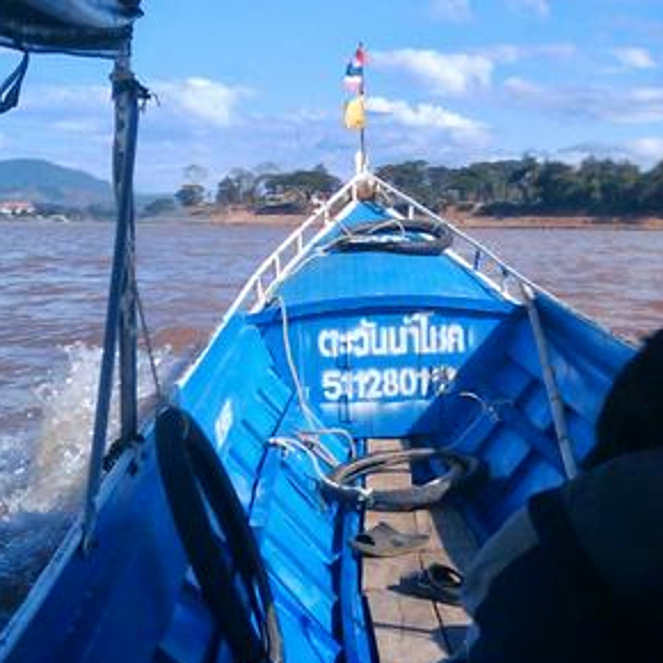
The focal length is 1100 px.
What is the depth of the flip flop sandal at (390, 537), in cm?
414.1
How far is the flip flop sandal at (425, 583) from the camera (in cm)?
373.4
